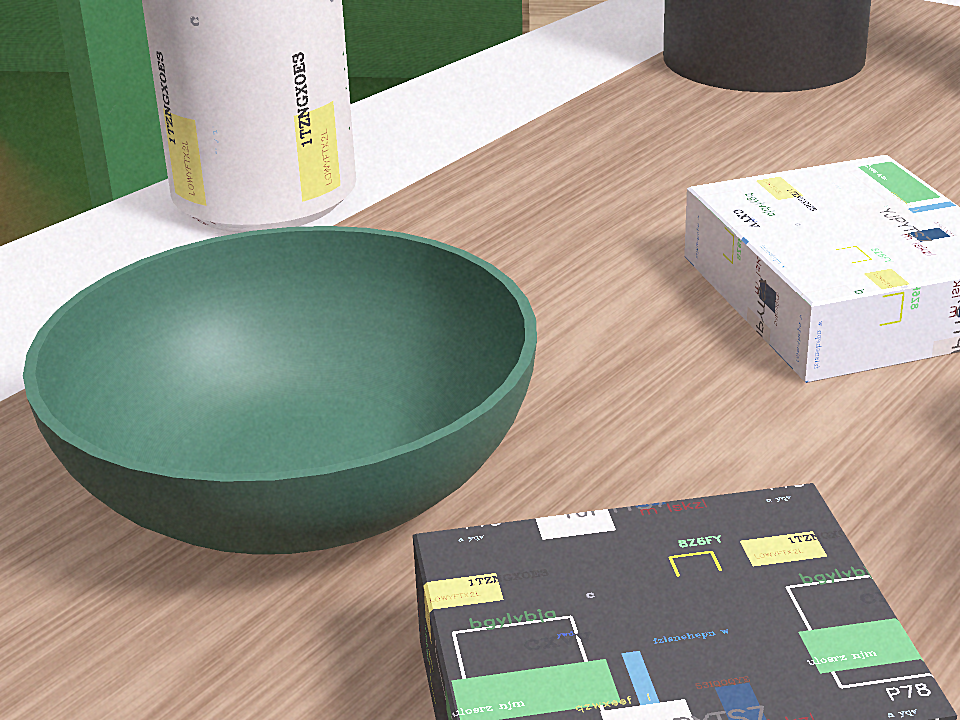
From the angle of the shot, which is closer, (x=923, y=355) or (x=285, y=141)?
(x=923, y=355)

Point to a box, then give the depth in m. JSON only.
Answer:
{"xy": [834, 263], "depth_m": 0.456}

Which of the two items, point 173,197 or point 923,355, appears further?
point 173,197

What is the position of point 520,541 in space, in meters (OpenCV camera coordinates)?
(0.009, 0.039, 0.336)

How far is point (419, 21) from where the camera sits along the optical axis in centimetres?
330.2

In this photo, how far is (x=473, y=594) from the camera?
0.321 m

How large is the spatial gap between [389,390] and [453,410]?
1.00 inches

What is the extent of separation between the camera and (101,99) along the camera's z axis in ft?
5.758

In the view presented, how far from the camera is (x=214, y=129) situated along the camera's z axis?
525mm

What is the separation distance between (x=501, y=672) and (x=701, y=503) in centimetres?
7.0

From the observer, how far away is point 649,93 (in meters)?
0.653

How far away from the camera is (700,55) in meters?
0.655

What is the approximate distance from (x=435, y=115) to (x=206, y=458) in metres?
0.262

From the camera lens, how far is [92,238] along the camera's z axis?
1.806ft

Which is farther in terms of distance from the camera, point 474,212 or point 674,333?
point 474,212

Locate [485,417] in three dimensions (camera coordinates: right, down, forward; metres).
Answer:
(0.001, 0.013, 0.361)

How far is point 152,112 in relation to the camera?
71.44 inches

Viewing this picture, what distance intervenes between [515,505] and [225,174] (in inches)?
7.53
